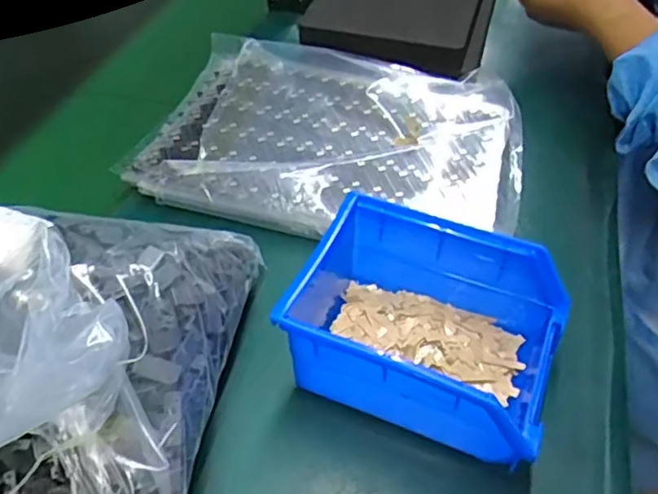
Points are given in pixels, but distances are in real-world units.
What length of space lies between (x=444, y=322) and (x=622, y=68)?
0.262 metres

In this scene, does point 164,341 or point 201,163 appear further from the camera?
point 201,163

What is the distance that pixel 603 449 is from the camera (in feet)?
1.082

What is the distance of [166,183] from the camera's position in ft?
1.488

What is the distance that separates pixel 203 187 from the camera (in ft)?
1.482

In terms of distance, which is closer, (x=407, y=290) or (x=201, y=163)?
(x=407, y=290)

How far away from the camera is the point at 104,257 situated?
315 millimetres

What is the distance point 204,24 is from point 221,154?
28.0 centimetres

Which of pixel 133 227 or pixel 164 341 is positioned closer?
pixel 164 341

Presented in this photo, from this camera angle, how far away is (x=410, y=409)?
32.3 centimetres

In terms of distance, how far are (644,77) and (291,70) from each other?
0.949 feet

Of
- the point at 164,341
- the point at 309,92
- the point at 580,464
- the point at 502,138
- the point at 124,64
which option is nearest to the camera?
the point at 164,341

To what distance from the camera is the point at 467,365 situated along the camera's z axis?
0.362 m

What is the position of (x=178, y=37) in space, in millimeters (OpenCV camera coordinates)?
(-169, -235, 704)

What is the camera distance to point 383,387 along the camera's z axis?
0.319 metres

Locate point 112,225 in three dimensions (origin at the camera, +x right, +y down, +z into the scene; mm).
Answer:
(-118, -12, 340)

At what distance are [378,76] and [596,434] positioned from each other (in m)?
0.350

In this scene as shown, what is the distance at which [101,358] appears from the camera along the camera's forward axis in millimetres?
266

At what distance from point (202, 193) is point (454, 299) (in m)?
0.192

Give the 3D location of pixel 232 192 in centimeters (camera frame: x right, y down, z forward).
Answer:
(-7.0, -3.9, 45.0)

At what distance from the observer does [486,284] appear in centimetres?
37.1

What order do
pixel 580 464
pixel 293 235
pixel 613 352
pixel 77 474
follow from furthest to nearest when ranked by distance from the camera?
pixel 293 235, pixel 613 352, pixel 580 464, pixel 77 474

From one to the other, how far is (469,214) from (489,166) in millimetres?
54
